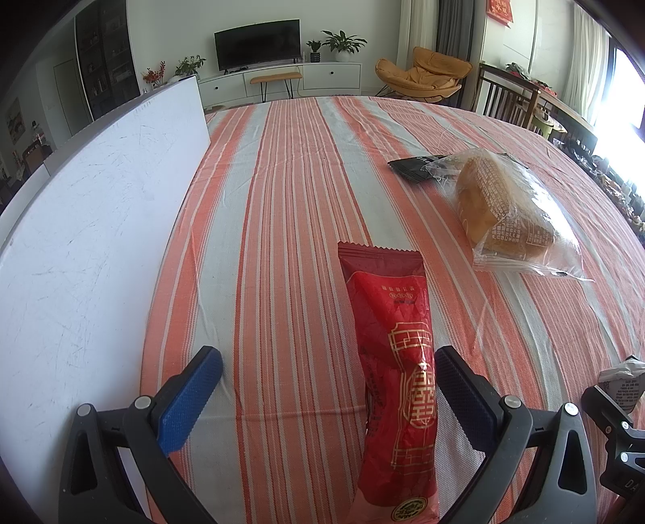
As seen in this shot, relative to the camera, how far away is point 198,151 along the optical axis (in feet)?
0.744

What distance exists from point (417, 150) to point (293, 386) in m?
0.271

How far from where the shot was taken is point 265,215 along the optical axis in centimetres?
17.6

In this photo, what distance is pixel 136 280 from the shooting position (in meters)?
0.116

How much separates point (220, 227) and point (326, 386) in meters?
0.134

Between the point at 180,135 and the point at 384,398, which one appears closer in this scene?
the point at 384,398

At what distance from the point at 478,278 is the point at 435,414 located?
4.11 inches

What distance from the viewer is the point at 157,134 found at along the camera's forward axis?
134 millimetres

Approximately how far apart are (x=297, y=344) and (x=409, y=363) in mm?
59

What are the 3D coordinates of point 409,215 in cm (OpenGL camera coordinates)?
(6.3, 4.6, -17.6)

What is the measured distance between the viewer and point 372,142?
0.253 m

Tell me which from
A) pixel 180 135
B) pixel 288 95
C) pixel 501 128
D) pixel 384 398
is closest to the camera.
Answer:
pixel 384 398

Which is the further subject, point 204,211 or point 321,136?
point 321,136

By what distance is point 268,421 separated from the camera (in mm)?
97

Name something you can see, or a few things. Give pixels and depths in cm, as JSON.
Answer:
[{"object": "striped tablecloth", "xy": [282, 202], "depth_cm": 18.6}]

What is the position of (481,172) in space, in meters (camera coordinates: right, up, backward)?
(0.110, 0.074, -0.139)

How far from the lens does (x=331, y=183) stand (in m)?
0.201

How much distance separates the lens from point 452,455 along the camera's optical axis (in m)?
0.083
